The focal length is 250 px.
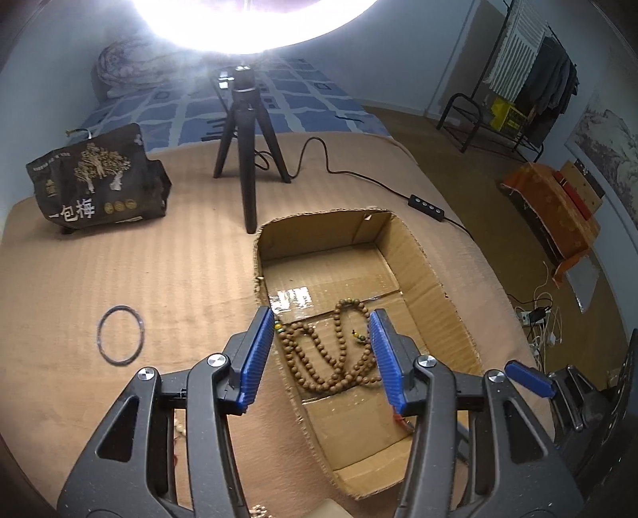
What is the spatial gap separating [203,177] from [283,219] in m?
0.21

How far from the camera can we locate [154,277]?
0.802ft

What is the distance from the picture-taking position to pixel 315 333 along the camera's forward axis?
0.24 meters

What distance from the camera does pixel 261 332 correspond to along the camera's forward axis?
0.10m

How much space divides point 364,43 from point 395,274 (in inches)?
64.57

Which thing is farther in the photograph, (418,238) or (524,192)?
(524,192)

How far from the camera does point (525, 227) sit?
1117 millimetres

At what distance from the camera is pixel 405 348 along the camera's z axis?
8.5 cm

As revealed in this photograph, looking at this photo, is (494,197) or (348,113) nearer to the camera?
(348,113)

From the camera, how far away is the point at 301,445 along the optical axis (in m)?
0.18

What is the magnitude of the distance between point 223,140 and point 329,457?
0.40 metres

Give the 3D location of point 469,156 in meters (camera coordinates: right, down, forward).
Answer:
(1.092, -0.693, 1.462)

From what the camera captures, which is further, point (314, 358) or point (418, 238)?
point (418, 238)

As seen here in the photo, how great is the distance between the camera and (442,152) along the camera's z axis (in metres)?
1.37

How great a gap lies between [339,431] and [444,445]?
0.19m

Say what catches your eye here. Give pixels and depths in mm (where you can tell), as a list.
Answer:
- black tripod [249, 159]: 269 mm
- inline controller [427, 207]: 395 mm
- box [439, 287]: 239 mm
- bead necklace [319, 383]
- black snack bag [96, 183]

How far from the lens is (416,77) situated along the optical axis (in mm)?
1439

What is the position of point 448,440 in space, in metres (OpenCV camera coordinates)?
(0.032, 0.046, 0.040)
